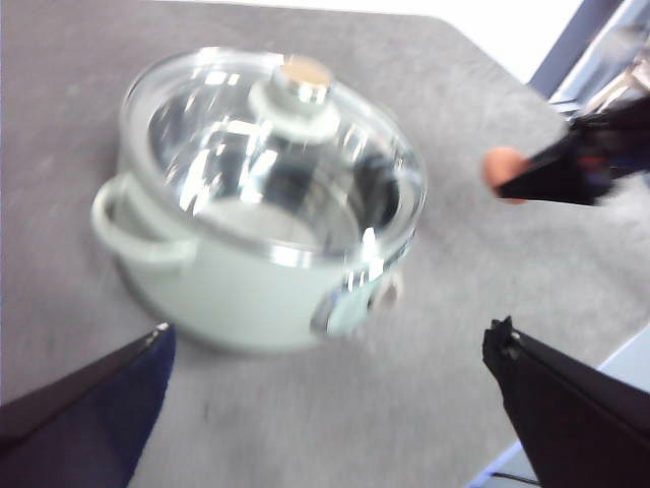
<question>I need the width of the pot. [meters]</question>
<answer>0.219 metres</answer>
<question>Report the depth value at the pot. [meters]</question>
<answer>0.297 metres</answer>
